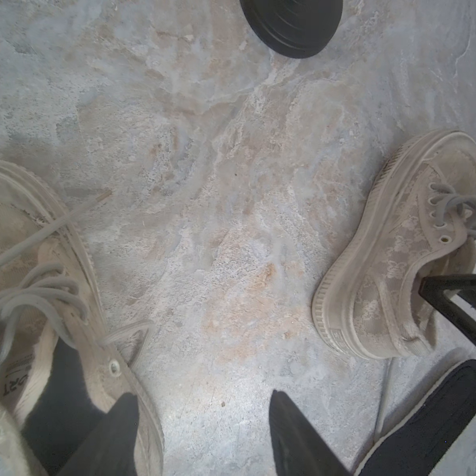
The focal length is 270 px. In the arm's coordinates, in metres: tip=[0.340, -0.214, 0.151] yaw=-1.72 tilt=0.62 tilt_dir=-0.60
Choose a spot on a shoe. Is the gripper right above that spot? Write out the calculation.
Shoe: at (421, 227)
Going straight down, the gripper lands at: (159, 326)
Gap right in the picture ≈ 0.229 m
Gap up in the picture ≈ 0.080 m
Picture right, in the arm's axes = (cos(yaw), sin(yaw)) = (cos(-1.72), sin(-1.72)) = (-0.149, -0.989)
Picture up, in the arm's axes = (-sin(yaw), cos(yaw)) = (0.989, -0.149)
Move = gap right · picture right + gap up · picture up = 0.229 · (-0.149, -0.989) + 0.080 · (0.989, -0.149) = (0.045, -0.238) m
Target = tip + move = (0.340, -0.214) + (0.045, -0.238) = (0.385, -0.452) m
Distance to move = √(0.045² + (-0.238)²) = 0.242 m
Lined up (within 0.02 m)? 0.242 ≥ 0.02, so no
